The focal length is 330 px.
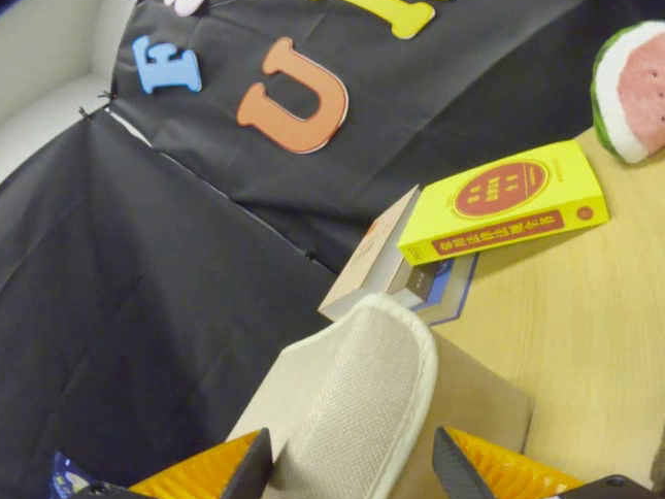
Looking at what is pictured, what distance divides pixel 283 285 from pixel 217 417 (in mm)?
542

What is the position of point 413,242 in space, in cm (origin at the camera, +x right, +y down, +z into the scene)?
(10.4, -1.1, 42.1)

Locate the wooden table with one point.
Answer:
(651, 281)

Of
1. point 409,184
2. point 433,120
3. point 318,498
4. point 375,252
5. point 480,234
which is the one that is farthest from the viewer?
point 409,184

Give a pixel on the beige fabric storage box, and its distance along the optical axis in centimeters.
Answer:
[480,405], 15.6 centimeters

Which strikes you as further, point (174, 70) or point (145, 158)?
point (145, 158)

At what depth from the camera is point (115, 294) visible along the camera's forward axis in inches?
37.59

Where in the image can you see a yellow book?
(506, 201)

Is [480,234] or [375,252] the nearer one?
[480,234]

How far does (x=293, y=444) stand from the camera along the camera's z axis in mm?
115

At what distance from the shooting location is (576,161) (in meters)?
0.327

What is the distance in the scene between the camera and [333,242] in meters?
1.054

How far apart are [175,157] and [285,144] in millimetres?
587

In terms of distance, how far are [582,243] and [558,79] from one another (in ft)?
1.421

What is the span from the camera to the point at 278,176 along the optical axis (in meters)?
0.992

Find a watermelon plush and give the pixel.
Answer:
(661, 86)

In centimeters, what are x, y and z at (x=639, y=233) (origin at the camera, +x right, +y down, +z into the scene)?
(29.5, -3.2, 21.8)

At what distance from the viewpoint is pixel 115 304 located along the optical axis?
0.939 meters

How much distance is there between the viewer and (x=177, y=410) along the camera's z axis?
84.3cm

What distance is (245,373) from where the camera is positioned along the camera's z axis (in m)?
0.949

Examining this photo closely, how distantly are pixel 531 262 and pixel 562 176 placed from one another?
0.429 ft
